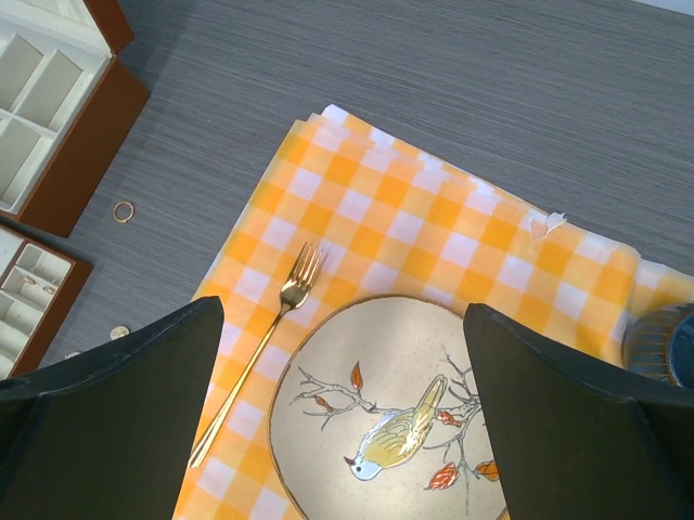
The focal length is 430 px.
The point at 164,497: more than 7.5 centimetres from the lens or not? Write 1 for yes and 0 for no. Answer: 1
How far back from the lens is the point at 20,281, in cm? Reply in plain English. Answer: The camera sees the point at 20,281 at a depth of 39.7 centimetres.
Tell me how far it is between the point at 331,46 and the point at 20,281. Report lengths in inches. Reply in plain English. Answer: The real-world distance between the point at 331,46 and the point at 20,281 is approximately 14.9 inches.
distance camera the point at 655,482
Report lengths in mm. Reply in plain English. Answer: Seen from the camera, the point at 655,482 lies at a depth of 61 millimetres.
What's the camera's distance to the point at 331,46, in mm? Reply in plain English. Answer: The point at 331,46 lies at roughly 430 millimetres from the camera.
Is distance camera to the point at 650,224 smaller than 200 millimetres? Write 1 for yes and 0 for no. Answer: 0
